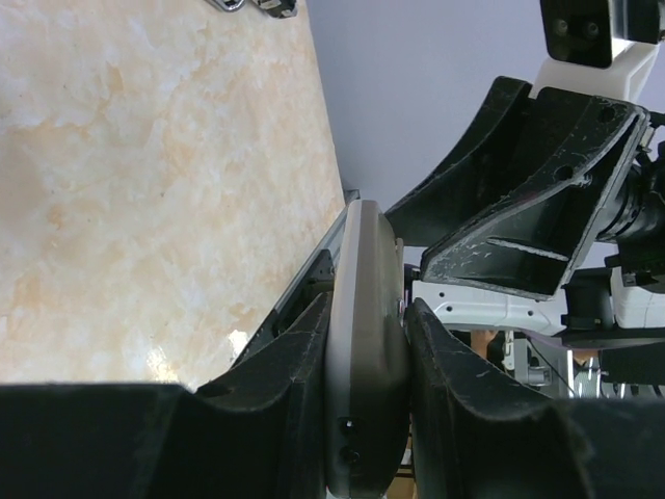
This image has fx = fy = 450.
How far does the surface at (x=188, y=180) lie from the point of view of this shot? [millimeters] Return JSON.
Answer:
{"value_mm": 411}
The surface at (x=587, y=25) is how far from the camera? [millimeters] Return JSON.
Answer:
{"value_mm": 214}
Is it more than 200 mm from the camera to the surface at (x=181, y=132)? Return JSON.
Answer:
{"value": true}
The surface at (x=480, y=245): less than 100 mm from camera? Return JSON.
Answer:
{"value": false}
